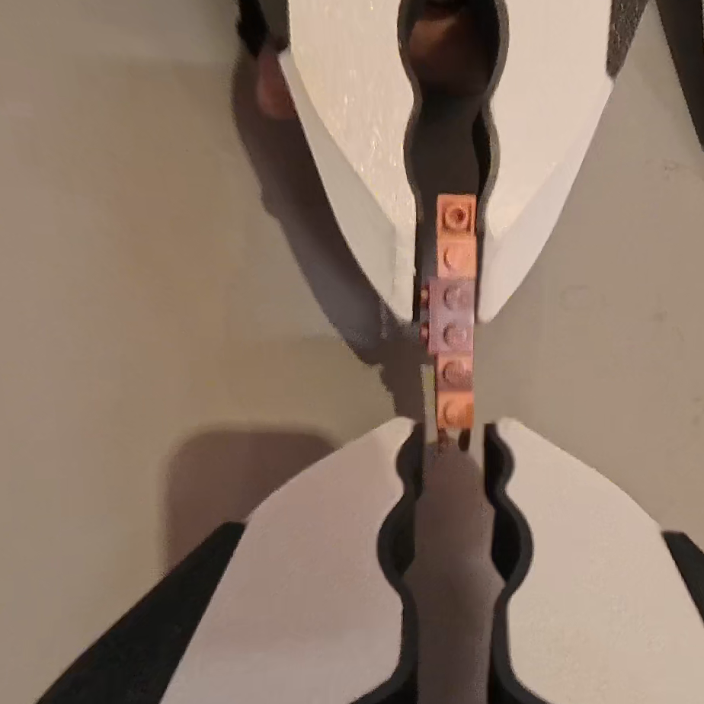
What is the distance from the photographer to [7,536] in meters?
0.17

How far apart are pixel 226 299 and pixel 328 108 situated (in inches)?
3.27

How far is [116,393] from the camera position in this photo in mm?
190

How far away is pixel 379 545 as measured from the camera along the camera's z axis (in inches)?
3.46

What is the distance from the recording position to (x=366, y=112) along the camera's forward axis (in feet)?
0.44

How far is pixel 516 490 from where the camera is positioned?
0.320 ft

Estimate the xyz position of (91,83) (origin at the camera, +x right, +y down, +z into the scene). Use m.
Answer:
(-0.079, -0.081, 0.236)

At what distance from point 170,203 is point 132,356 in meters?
0.05

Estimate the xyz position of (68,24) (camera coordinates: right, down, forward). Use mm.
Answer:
(-88, -102, 246)

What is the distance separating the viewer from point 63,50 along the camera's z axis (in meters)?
0.24

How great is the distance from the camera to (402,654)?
6.9 cm

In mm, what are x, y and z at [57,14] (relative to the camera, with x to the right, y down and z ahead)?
(-92, -105, 247)

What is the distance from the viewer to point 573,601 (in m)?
0.07

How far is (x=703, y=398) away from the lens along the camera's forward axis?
7.48 inches

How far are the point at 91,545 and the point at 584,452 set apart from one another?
144 millimetres
